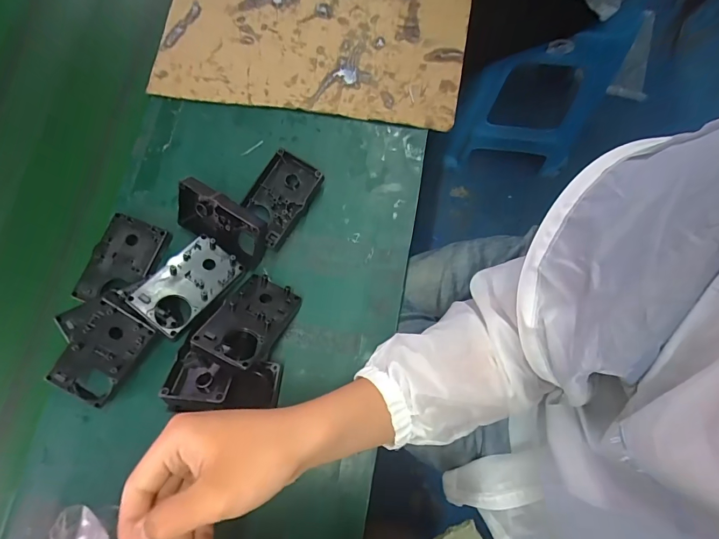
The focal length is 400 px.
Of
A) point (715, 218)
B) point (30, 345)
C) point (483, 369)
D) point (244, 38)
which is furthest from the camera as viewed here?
point (244, 38)

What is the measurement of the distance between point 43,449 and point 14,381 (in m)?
0.081

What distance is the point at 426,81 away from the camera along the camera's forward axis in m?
0.497

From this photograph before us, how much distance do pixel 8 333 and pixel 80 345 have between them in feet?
0.418

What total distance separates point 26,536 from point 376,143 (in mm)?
537

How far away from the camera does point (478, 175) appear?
1298 mm

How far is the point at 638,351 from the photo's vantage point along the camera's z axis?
0.268m

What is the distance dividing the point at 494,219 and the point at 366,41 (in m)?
0.964

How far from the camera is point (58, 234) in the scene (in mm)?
462

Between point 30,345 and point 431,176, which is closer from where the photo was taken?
point 30,345

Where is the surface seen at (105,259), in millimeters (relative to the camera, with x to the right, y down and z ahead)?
(-269, -11, 422)

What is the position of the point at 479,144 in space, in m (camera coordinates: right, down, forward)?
(0.365, -0.378, 1.204)

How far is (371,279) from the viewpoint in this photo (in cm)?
43.8

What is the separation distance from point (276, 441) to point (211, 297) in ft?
0.604

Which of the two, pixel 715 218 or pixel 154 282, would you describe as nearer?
pixel 715 218

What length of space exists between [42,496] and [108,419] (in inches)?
3.60

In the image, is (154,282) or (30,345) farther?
(30,345)

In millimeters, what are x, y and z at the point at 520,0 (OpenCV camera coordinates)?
(323, -540, 797)

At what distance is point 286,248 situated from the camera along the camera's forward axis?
44.2cm

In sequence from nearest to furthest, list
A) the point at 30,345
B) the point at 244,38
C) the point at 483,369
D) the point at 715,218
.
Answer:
1. the point at 715,218
2. the point at 483,369
3. the point at 30,345
4. the point at 244,38

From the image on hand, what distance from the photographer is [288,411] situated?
0.302m

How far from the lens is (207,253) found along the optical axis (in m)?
0.414

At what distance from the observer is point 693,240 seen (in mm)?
239
